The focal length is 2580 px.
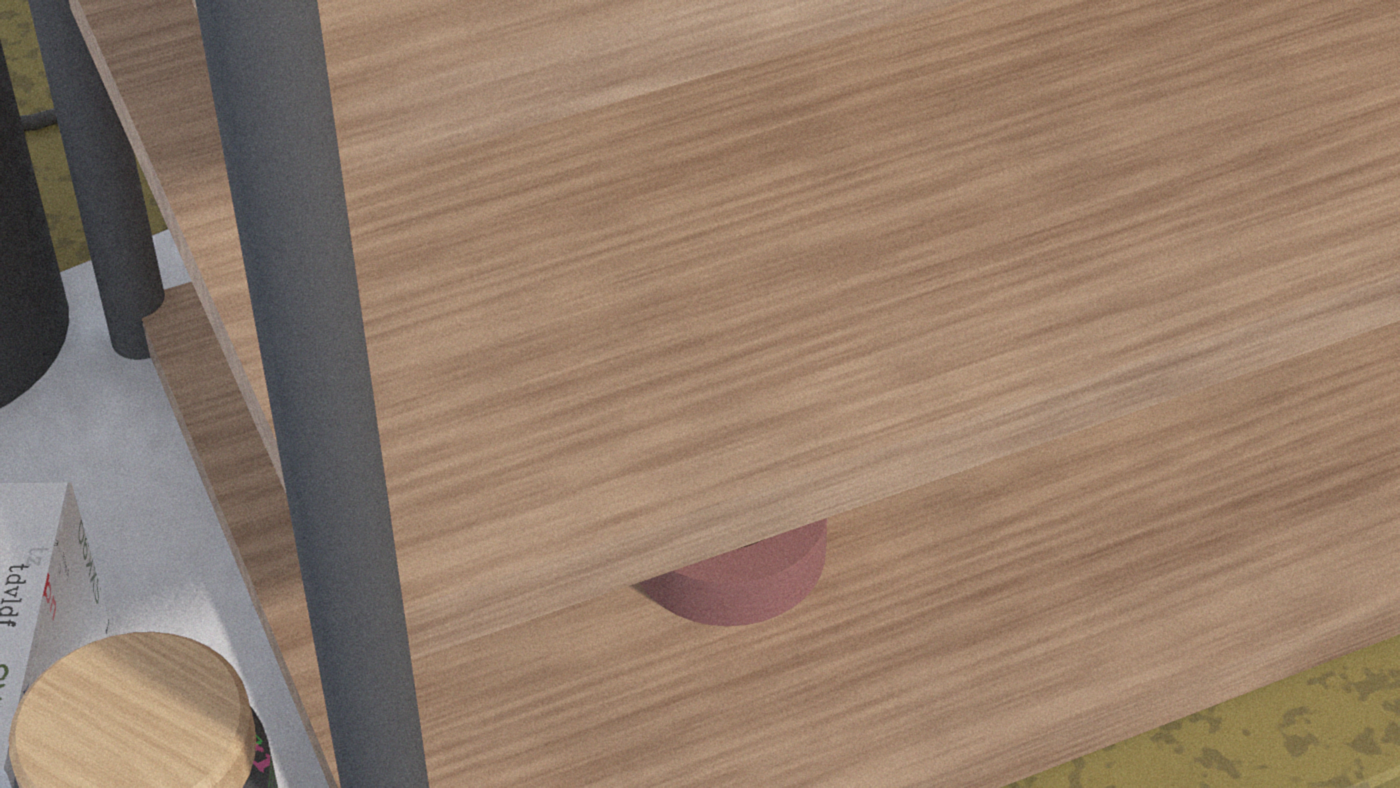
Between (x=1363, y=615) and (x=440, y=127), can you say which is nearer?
(x=440, y=127)

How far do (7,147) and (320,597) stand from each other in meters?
0.294

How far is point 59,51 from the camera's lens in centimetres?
73.5

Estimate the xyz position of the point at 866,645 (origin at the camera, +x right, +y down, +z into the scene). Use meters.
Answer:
(0.047, 0.070, 0.720)

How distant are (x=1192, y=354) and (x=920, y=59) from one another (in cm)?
12.1

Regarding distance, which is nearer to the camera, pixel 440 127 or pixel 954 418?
pixel 440 127

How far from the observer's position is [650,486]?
0.575 m

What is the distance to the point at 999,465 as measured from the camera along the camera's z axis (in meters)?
0.767

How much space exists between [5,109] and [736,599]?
0.262m

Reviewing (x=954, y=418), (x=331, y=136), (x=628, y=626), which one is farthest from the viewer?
(x=628, y=626)

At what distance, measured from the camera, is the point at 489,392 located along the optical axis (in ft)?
1.954

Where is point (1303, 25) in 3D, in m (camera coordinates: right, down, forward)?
(0.161, -0.098, 0.687)

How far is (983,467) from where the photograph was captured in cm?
76.6

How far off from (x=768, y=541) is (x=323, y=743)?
0.441 ft

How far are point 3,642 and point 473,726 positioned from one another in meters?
0.126

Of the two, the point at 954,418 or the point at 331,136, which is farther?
the point at 954,418

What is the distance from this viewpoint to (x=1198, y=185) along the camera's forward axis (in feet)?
2.111

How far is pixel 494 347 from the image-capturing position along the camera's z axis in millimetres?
606

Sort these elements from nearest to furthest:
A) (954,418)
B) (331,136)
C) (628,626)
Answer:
(331,136) < (954,418) < (628,626)

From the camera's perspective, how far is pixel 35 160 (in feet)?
2.941

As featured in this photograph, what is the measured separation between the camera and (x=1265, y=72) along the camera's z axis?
26.53 inches

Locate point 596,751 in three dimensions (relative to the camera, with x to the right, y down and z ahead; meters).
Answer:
(-0.028, 0.096, 0.696)

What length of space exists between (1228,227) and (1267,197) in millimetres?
16
